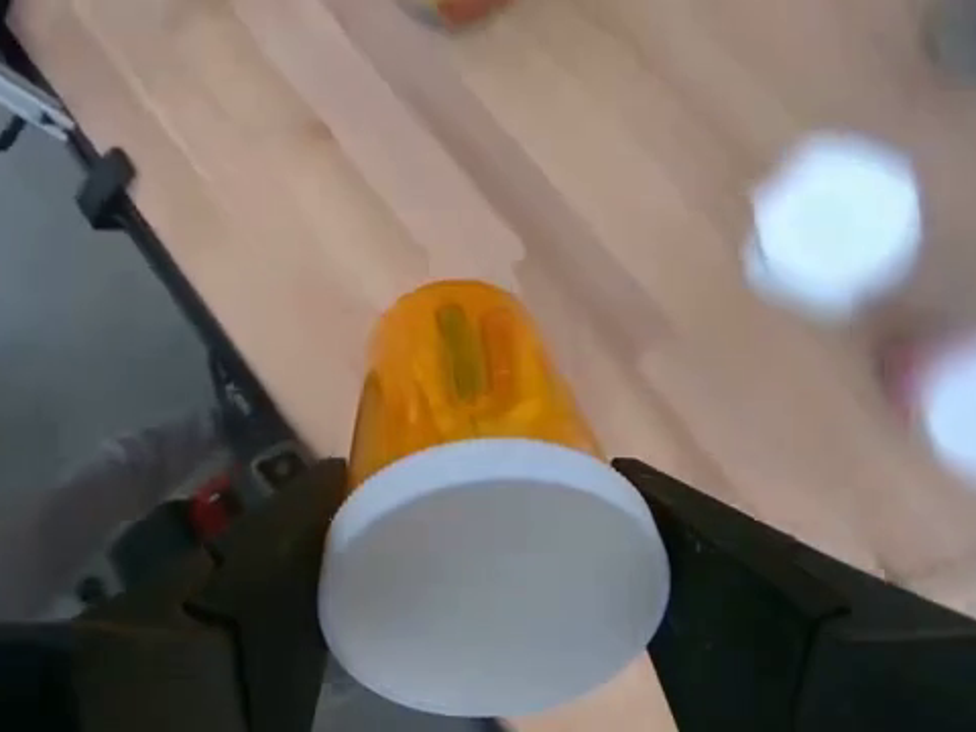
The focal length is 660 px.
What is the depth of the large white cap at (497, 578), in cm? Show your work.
Actual size: about 4.3 cm
Opposite edges: (322, 578), (667, 578)
Size in the image = 667 - 322 = 345 px
Depth = focal length * actual size / size in the image = 660 * 4.3 / 345 = 8.2 cm
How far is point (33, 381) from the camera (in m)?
1.852
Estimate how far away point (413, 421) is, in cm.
8.7
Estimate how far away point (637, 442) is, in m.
0.345
